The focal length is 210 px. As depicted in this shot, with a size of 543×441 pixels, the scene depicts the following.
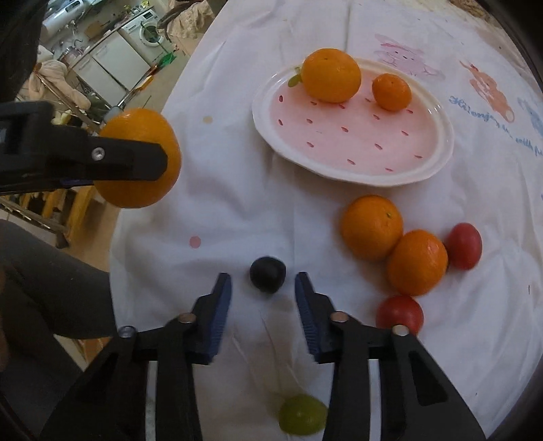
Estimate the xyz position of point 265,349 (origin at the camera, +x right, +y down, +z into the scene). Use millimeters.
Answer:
(1, 80, 117)

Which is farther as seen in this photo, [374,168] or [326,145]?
[326,145]

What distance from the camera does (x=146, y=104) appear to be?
1363 millimetres

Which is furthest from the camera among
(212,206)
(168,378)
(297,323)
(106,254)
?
(106,254)

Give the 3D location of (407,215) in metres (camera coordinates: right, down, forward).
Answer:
(0.110, -0.007, 0.132)

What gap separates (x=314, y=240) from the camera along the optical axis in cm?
14.2

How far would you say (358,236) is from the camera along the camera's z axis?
12.0 cm

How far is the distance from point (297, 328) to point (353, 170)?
4.87 inches

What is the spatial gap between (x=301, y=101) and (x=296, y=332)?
0.215 meters

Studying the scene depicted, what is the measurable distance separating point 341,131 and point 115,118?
0.602 feet

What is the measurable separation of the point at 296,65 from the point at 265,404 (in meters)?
0.322

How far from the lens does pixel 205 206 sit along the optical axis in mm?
170

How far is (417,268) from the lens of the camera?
9.3cm

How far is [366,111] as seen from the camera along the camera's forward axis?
0.174 m

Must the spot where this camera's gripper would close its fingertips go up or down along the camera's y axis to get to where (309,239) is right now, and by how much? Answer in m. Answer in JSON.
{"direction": "up", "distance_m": 0.027}

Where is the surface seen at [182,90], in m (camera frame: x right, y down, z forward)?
(-0.120, -0.203, 0.248)

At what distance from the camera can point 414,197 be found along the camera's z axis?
134mm

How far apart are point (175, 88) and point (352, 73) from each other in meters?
0.288

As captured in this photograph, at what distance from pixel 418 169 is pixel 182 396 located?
18.6 cm

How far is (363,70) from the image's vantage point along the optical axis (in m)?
0.177

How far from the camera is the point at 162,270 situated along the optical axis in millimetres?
151

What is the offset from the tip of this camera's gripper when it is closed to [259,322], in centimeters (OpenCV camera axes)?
(-0.4, 2.6, -0.4)

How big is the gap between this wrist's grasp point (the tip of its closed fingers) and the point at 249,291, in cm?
1.5

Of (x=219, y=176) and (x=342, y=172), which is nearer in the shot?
(x=342, y=172)

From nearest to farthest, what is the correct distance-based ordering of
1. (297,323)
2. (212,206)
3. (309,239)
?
(297,323) < (309,239) < (212,206)

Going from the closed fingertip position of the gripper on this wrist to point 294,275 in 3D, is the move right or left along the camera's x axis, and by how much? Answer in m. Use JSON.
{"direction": "right", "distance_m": 0.020}

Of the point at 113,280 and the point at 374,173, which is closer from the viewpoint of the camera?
the point at 374,173
